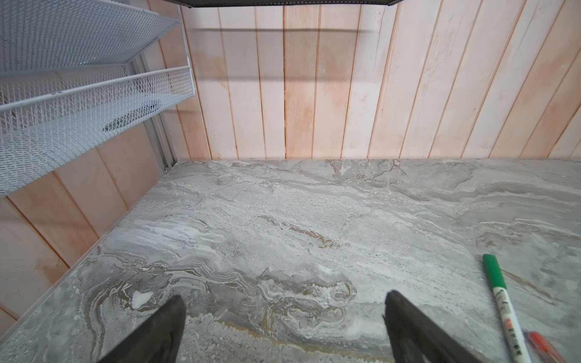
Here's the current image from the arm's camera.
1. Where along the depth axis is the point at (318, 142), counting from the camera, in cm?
about 47.6 cm
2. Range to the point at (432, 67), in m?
about 0.399 m
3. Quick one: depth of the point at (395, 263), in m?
about 0.240 m
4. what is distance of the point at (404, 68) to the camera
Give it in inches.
about 15.8 in
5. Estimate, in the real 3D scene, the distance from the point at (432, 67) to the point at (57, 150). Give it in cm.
about 56.4 cm
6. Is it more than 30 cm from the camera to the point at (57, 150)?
no
